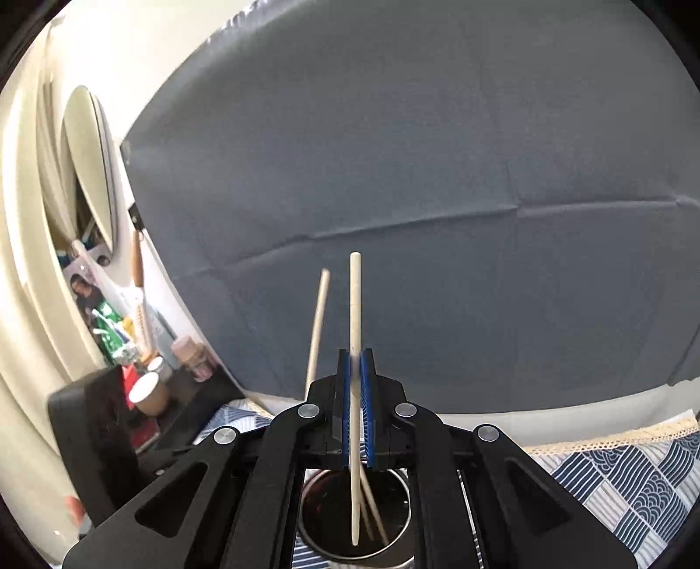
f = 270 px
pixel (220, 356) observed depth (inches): 21.2
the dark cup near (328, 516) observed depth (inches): 7.7
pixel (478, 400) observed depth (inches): 12.7
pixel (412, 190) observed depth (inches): 8.4
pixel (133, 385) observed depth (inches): 18.2
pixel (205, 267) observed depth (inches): 15.1
